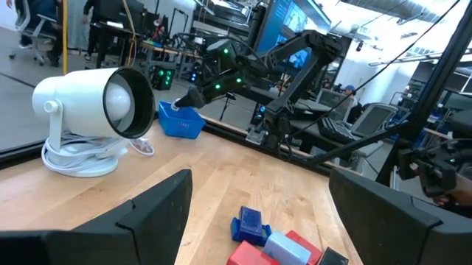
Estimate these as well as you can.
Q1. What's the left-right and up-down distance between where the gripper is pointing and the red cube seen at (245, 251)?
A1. Left 0 inches, down 7 inches

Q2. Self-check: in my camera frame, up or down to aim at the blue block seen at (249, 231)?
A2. Down

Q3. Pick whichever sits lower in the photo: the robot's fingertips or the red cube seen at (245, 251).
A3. The red cube seen at (245, 251)

